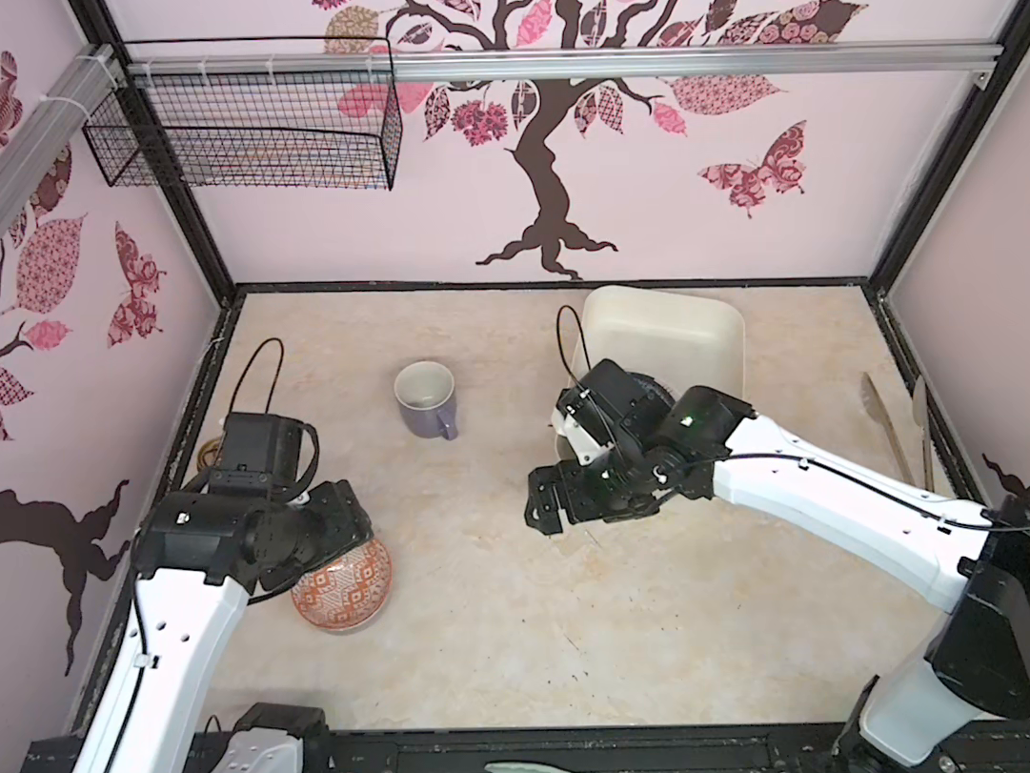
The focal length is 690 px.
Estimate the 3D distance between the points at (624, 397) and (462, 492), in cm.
43.4
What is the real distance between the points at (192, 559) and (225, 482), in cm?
9.0
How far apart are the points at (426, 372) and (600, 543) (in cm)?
34.4
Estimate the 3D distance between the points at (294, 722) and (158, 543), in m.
0.285
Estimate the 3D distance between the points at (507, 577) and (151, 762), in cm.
53.1
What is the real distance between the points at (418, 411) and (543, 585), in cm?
29.2
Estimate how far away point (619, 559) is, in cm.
92.0
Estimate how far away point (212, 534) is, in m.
0.483
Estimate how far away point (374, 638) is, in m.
0.852
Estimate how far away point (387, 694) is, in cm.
81.8
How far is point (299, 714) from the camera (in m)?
0.677
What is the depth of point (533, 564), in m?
0.917
